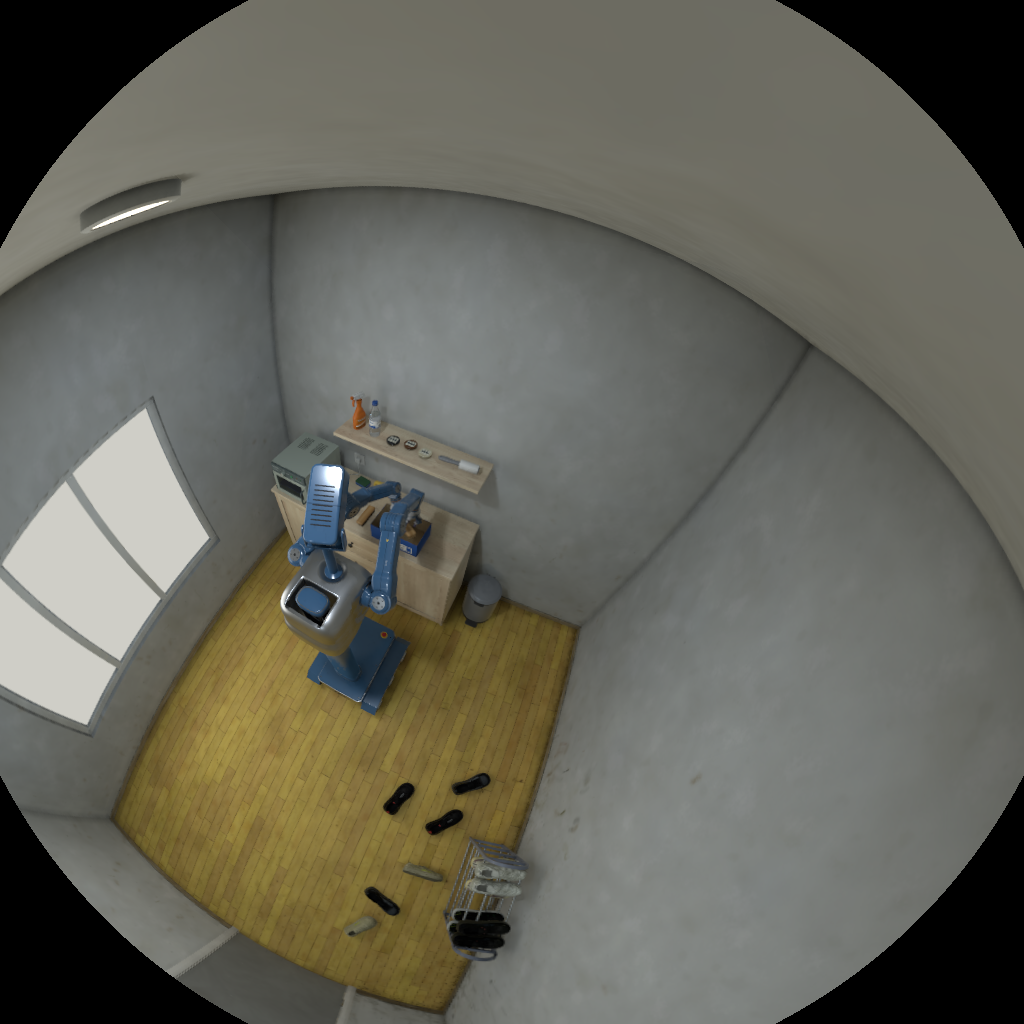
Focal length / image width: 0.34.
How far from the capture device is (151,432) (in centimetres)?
106.9

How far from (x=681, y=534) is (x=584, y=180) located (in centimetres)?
171.6

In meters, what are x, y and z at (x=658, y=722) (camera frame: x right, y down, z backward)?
(0.587, 0.843, -1.128)

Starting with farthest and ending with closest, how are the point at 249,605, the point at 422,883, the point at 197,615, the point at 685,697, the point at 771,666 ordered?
the point at 249,605 → the point at 197,615 → the point at 422,883 → the point at 685,697 → the point at 771,666

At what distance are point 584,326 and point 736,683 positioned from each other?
1.409 metres

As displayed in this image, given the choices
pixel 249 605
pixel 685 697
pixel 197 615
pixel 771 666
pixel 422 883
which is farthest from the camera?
pixel 249 605

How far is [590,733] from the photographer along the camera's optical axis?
1629mm

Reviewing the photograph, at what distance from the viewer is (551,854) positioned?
3.806 feet

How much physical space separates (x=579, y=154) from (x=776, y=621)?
1147 mm

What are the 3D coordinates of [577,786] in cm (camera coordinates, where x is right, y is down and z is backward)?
(34.5, 144.4, -140.5)

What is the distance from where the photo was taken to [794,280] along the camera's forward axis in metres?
0.242

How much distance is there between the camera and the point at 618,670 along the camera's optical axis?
1720 millimetres

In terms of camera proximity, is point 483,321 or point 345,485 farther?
point 483,321

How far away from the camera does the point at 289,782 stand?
1.428 meters

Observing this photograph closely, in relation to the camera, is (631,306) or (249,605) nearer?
(631,306)

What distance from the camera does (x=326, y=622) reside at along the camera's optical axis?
1126 mm

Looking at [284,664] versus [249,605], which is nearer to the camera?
[284,664]

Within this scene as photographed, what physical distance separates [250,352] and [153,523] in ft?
3.862

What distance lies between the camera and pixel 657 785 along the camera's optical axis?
35.34 inches

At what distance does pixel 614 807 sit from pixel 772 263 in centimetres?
170.5

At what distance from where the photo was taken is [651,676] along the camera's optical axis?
1367 millimetres

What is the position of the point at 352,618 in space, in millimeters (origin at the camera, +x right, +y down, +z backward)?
(-639, 427, -1247)

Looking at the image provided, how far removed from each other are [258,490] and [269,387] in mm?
781
